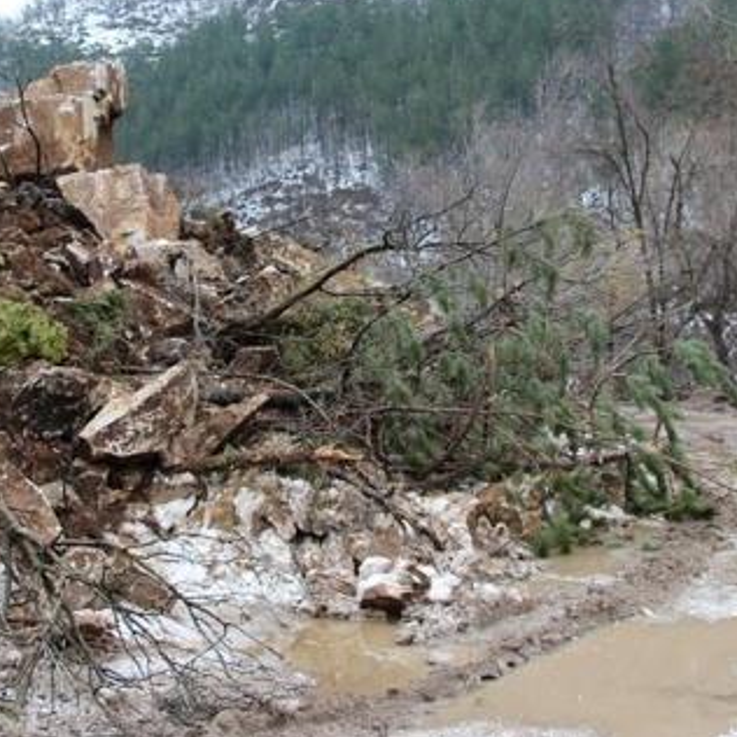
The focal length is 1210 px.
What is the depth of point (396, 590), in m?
5.617
